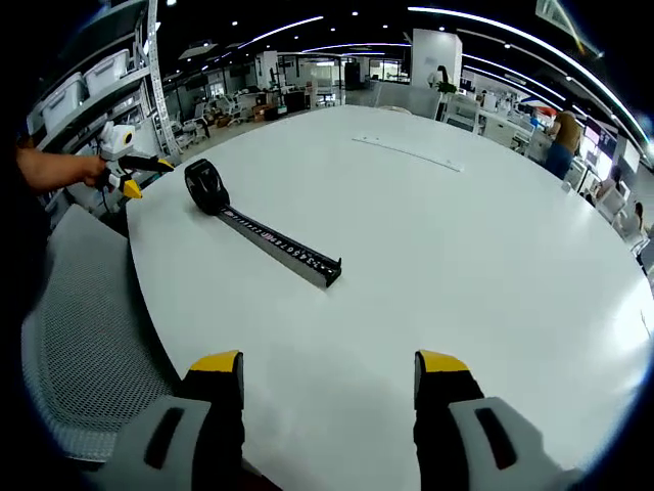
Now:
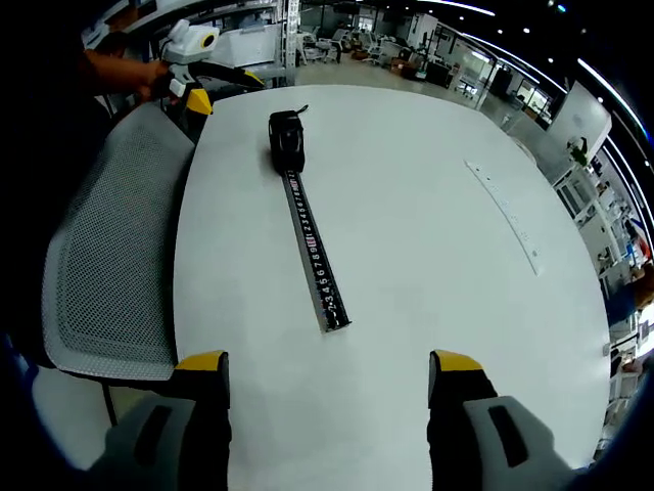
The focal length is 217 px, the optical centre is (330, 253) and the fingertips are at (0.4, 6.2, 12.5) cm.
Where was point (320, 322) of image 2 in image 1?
[313, 285]
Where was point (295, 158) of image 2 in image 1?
[220, 196]
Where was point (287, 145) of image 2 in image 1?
[210, 185]
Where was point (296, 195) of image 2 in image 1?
[236, 218]
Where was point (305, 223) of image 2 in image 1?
[254, 229]
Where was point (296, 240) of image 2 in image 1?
[255, 246]
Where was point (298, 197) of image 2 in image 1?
[238, 218]
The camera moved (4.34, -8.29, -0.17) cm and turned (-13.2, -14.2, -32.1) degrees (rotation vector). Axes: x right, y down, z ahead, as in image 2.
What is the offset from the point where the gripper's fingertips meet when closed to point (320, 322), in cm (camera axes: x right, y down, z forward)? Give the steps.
In image 1: (313, 285)
Lens distortion: small
Corrected for the turn = (313, 285) rotated by (13.2, 14.2, 32.1) degrees = (364, 238)
Parallax in y = 238 − 322 = -84 px
Pixels from centre = 238 − 253 = -15 px
Depth = (focal length × move down − pixels from centre × move ahead) / parallax = (217 × (-8.29) − (-15) × (-0.17)) / (-84) = (-1798.93 − 2.55) / (-84) = -1801.48 / (-84) = 21.4 cm
Right of the camera ≈ -1.0 cm
Down from the camera ≈ 7.1 cm
From the fingertips = (right, down, depth) − fingertips = (-1.0, 7.1, 21.4) − (0.4, 6.2, 12.5) = (-1.4, 0.9, 8.9) cm
Is that point where the fingertips would close? no
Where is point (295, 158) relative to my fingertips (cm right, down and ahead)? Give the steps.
In image 1: (220, 196)
Lens distortion: too large to triangulate
Depth by eye ≈ 29.1 cm
Right of the camera ≈ -5.0 cm
Down from the camera ≈ -13.8 cm
From the fingertips = (right, down, depth) − fingertips = (-5.0, -13.8, 29.1) − (0.4, 6.2, 12.5) = (-5.4, -20.0, 16.6) cm
Is that point where the fingertips would close? no
